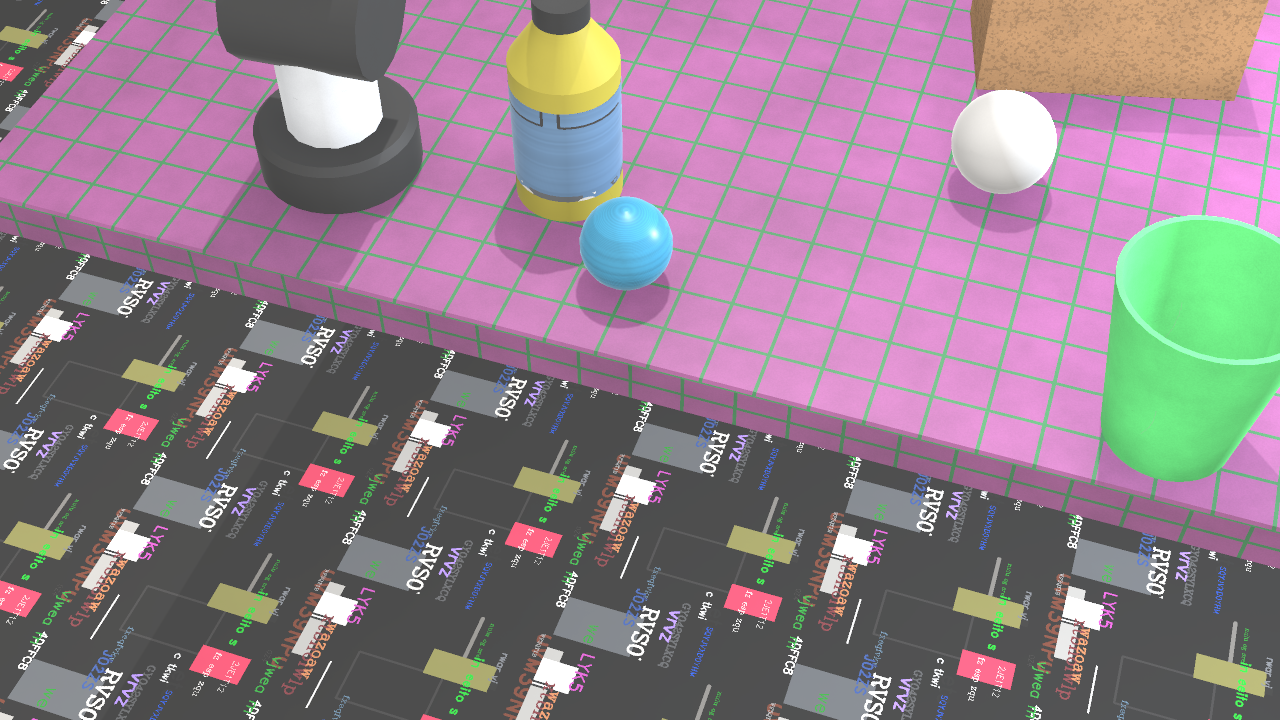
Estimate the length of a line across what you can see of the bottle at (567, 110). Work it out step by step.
Physical size ≈ 5.8 cm
Endpoints: (510, 112), (621, 109)
Size in pixels = √((621 − 510)² + (112 − 109)²) = 111 px
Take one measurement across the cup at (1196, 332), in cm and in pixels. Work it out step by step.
Physical size ≈ 12.6 cm
Endpoints: (1181, 481), (1209, 216)
Size in pixels = √((1209 − 1181)² + (481 − 216)²) = 266 px
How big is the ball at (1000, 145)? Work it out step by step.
Physical size ≈ 5.5 cm
Endpoints: (967, 179), (1041, 105)
Size in pixels = √((1041 − 967)² + (179 − 105)²) = 105 px
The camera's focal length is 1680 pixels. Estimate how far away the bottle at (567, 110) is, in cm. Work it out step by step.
Distance = focal length × physical size ÷ size in pixels = 1680 × 5.8 ÷ 111 = 87.8 cm
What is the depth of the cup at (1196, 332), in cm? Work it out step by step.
Distance = focal length × physical size ÷ size in pixels = 1680 × 12.6 ÷ 266 = 79.6 cm
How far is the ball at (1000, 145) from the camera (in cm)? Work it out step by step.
Distance = focal length × physical size ÷ size in pixels = 1680 × 5.5 ÷ 105 = 88.0 cm
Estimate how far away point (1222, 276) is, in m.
0.797
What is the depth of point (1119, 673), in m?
1.457
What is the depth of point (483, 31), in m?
1.035
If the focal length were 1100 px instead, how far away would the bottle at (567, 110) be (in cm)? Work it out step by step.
Distance = focal length × physical size ÷ size in pixels = 1100 × 5.8 ÷ 111 = 57.5 cm
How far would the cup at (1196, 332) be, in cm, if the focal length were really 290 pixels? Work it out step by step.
Distance = focal length × physical size ÷ size in pixels = 290 × 12.6 ÷ 266 = 13.7 cm
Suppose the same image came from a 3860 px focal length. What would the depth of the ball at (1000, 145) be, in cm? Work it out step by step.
Distance = focal length × physical size ÷ size in pixels = 3860 × 5.5 ÷ 105 = 202.2 cm
